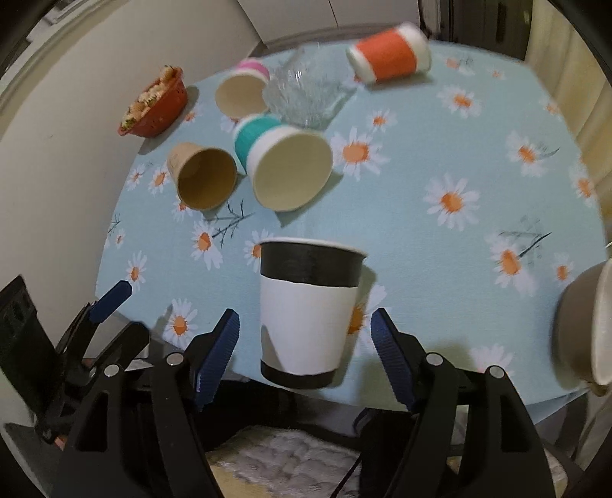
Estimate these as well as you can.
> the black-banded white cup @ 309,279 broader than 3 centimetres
yes
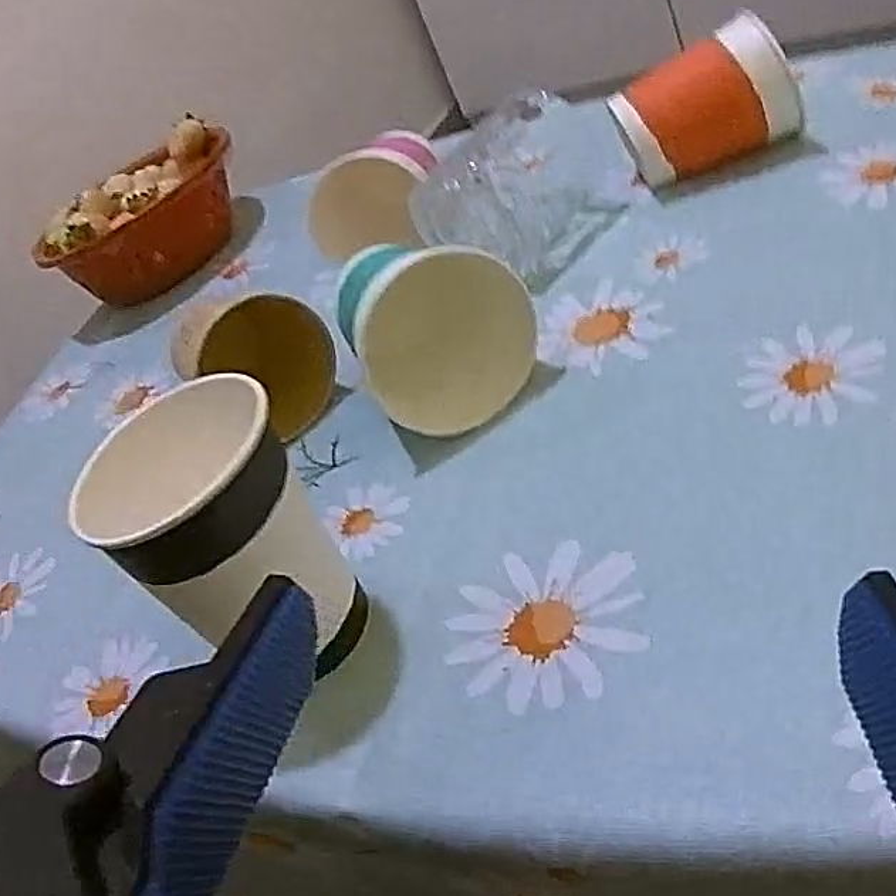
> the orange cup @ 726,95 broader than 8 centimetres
no
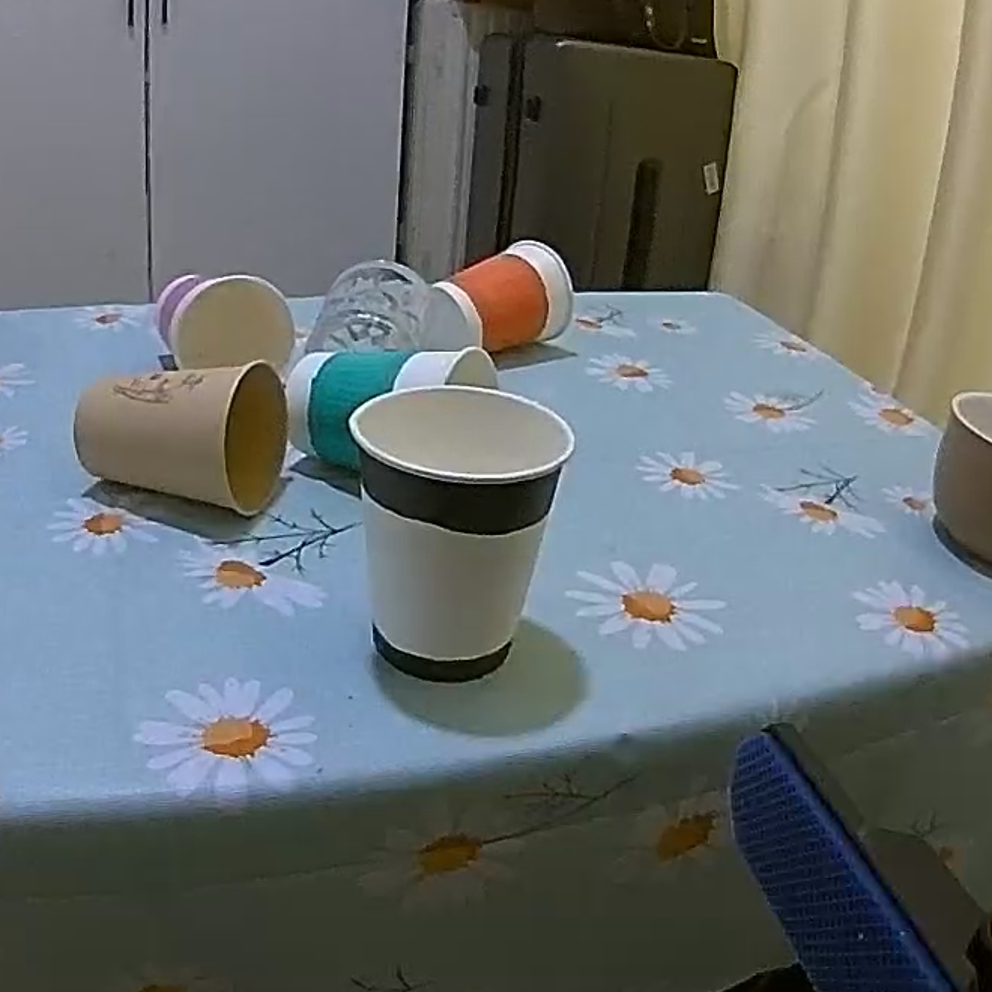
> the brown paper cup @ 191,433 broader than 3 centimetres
yes
